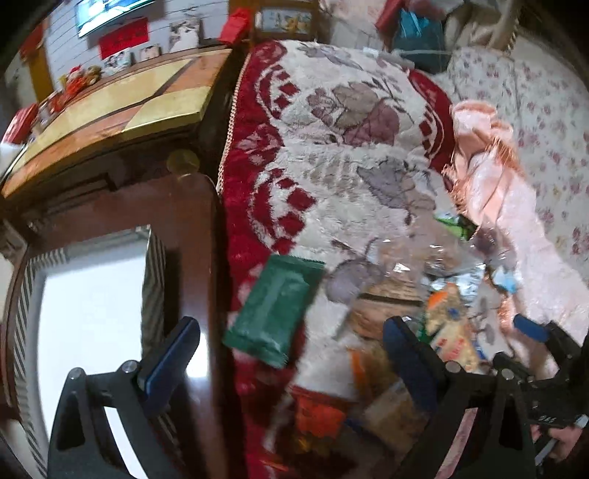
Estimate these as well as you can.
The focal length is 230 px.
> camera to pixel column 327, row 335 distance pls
Roughly 16.5 centimetres.
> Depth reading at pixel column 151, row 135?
Roughly 33.4 centimetres.
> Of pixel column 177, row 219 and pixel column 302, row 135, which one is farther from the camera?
Pixel column 302, row 135.
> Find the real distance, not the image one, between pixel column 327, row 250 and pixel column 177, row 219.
Roughly 15.6 centimetres.
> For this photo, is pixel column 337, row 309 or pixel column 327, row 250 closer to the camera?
Pixel column 337, row 309.
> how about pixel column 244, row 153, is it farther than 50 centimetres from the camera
Nope.
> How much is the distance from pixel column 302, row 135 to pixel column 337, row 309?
Roughly 28.4 centimetres.
